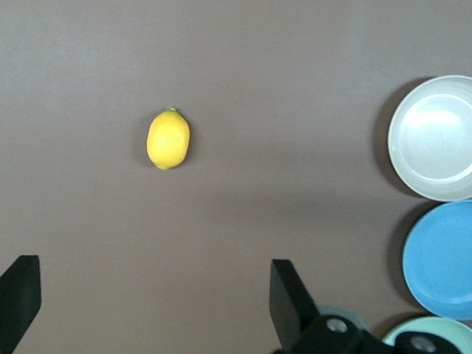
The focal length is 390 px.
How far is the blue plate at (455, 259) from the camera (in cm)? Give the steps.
True size: about 18.7 cm
Edges: (451, 203), (451, 317)
Size in the image = 317 - 203 = 114 px
Depth = focal length * true size / size in the image = 390 * 18.7 / 114 = 64.0 cm
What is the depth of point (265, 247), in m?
0.64
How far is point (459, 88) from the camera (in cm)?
60.8
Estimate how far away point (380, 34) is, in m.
0.62
